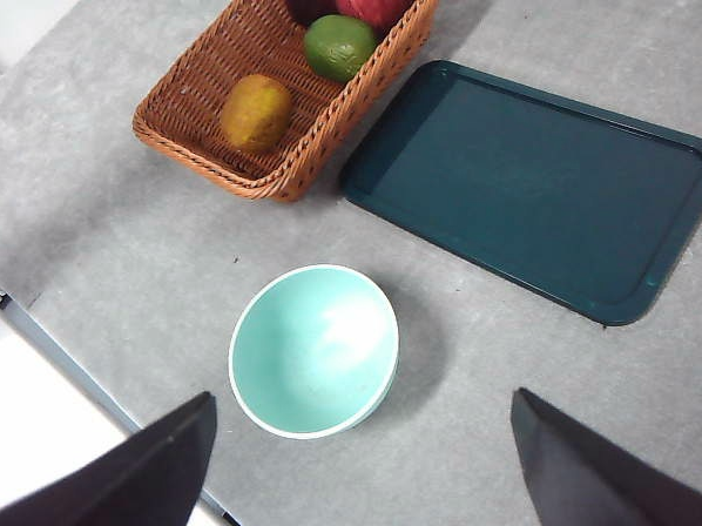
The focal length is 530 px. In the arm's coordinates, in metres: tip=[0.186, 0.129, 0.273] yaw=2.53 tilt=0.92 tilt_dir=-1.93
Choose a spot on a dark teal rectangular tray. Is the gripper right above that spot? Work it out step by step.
Dark teal rectangular tray: at (531, 188)
Where the gripper would land: (481, 517)
Error right in the image ≈ 0.062 m
Error up in the image ≈ 0.233 m
Image right, in the arm's axes = (cos(yaw), sin(yaw)) = (cos(2.53), sin(2.53)) = (-0.819, 0.574)
Image up, in the arm's axes = (-sin(yaw), cos(yaw)) = (-0.574, -0.819)
Move = error right × image right + error up × image up = 0.062 × (-0.819, 0.574) + 0.233 × (-0.574, -0.819) = (-0.185, -0.155) m
Goal = tip + move = (0.186, 0.129) + (-0.185, -0.155) = (0.001, -0.026) m
Distance to move = √((-0.185)² + (-0.155)²) = 0.241 m
Lined up (within 0.02 m)? 0.241 ≥ 0.02, so no
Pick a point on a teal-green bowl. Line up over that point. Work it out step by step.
Teal-green bowl: at (315, 351)
Where the gripper would land: (481, 517)
Error right in the image ≈ -0.114 m
Error up in the image ≈ 0.117 m
Image right, in the arm's axes = (cos(yaw), sin(yaw)) = (cos(2.53), sin(2.53)) = (-0.819, 0.574)
Image up, in the arm's axes = (-sin(yaw), cos(yaw)) = (-0.574, -0.819)
Move = error right × image right + error up × image up = -0.114 × (-0.819, 0.574) + 0.117 × (-0.574, -0.819) = (0.026, -0.161) m
Goal = tip + move = (0.186, 0.129) + (0.026, -0.161) = (0.212, -0.032) m
Distance to move = √(0.026² + (-0.161)²) = 0.163 m
Lined up before the move (within 0.02 m)? 0.163 ≥ 0.02, so no
